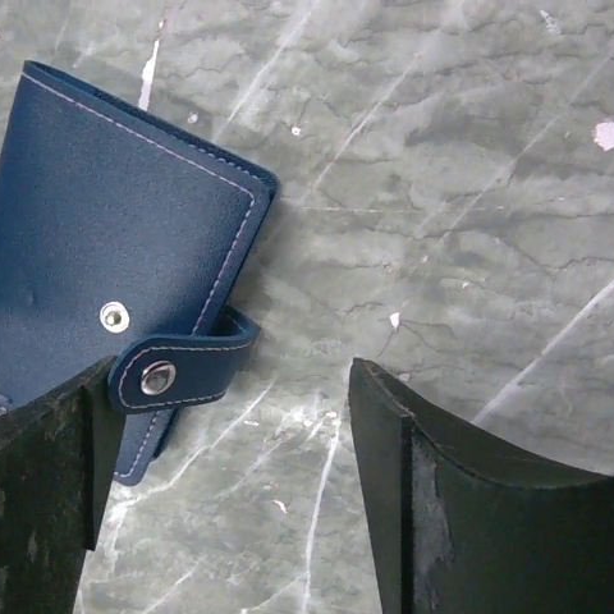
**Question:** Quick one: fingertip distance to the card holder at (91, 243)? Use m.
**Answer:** 0.053 meters.

